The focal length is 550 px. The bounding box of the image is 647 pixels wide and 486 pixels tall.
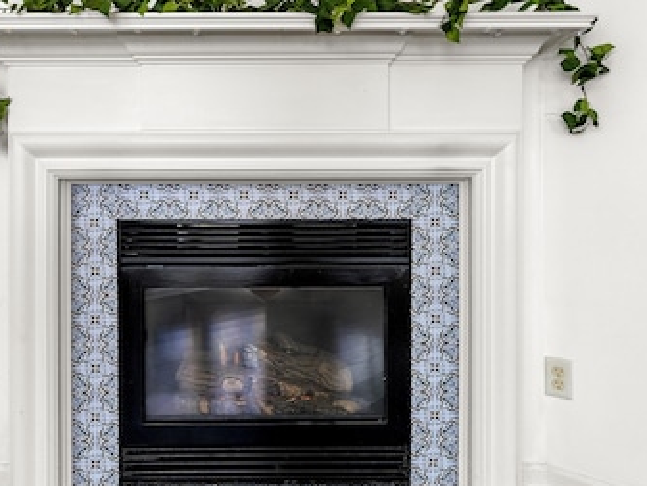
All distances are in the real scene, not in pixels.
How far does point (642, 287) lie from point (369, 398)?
799 mm

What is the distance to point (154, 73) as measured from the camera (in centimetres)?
145

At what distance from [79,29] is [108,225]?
562 mm

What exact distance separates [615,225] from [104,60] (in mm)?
1475

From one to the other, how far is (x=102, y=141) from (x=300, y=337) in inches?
33.2

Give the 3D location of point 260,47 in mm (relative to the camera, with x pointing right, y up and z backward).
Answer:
(-178, 528, -1466)

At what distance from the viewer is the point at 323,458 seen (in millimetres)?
1732

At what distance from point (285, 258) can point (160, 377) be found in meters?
0.54

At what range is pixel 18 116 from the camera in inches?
55.2

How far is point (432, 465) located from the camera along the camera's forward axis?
1790 millimetres

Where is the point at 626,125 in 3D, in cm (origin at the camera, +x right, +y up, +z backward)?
(80, 32, -167)

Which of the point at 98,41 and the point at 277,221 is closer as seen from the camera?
the point at 98,41

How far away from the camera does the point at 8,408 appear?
150cm

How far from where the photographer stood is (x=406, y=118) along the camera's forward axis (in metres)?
1.60

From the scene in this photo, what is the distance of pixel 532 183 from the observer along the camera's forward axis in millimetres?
1785

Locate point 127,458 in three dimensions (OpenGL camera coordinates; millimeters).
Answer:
(-601, -655, -1623)

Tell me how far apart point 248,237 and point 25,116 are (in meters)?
0.73

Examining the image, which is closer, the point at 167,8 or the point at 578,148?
the point at 167,8

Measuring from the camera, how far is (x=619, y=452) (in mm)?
1717

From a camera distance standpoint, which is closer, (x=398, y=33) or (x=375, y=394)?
(x=398, y=33)

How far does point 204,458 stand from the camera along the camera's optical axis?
5.50ft
